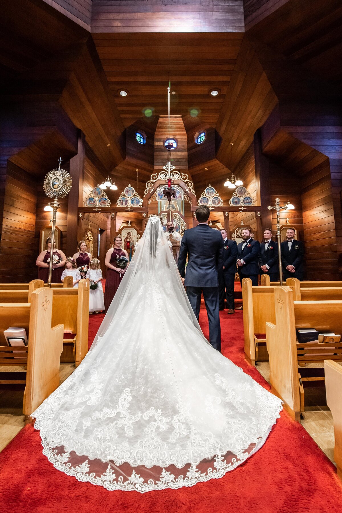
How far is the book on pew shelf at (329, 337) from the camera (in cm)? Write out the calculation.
Endpoints: (318, 337), (341, 337)
Actual size ≈ 16.9 cm
Size in the image = 341 - 318 = 23 px
Focal length ≈ 240 px
Depth = focal length * actual size / size in the image = 240 * 16.9 / 23 = 176.3 cm
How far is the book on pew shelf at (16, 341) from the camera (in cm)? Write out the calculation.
Endpoints: (13, 327), (21, 358)
Actual size ≈ 23.7 cm
Size in the image = sqrt((21 - 13)^2 + (358 - 327)^2) = 32 px
Depth = focal length * actual size / size in the image = 240 * 23.7 / 32 = 177.8 cm
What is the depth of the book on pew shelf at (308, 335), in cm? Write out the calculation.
Endpoints: (296, 336), (318, 335)
Actual size ≈ 16.4 cm
Size in the image = sqrt((318 - 296)^2 + (336 - 335)^2) = 22 px
Depth = focal length * actual size / size in the image = 240 * 16.4 / 22 = 178.9 cm
